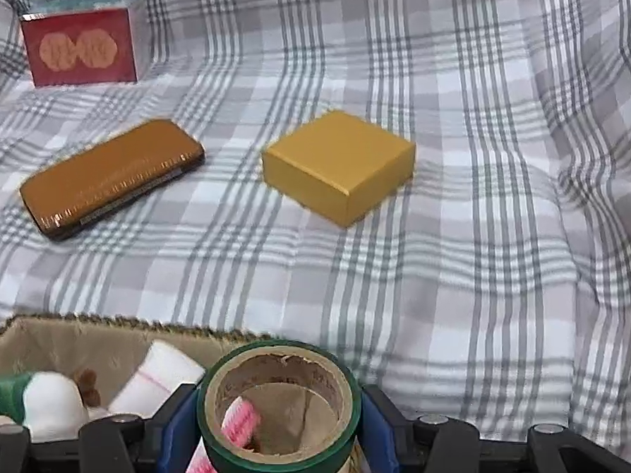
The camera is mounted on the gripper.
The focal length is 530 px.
narrower than 200 millimeters, the gold box at (339, 164)?
(1) No (2) Yes
Answer:
(2)
Can you tell me whether the gold box at (339, 164) or the green tape roll at (264, 361) is closer to the camera?
(1) the gold box (2) the green tape roll
Answer:
(2)
